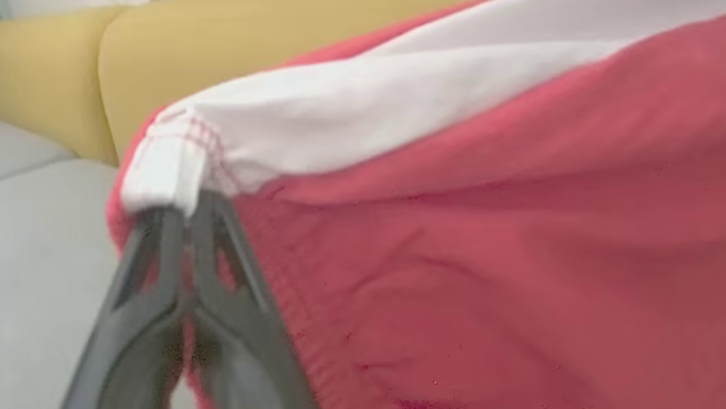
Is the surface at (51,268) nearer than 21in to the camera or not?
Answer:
No
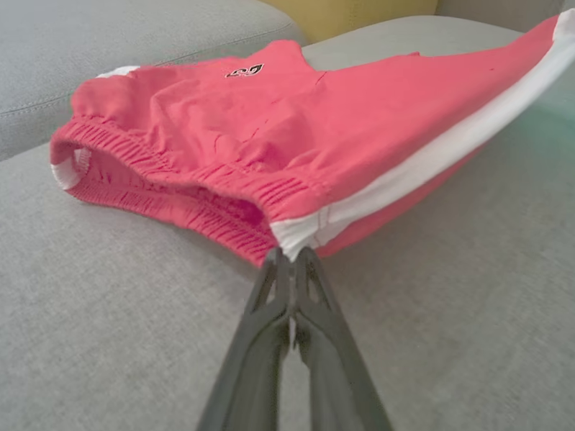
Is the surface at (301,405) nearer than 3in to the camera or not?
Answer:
No
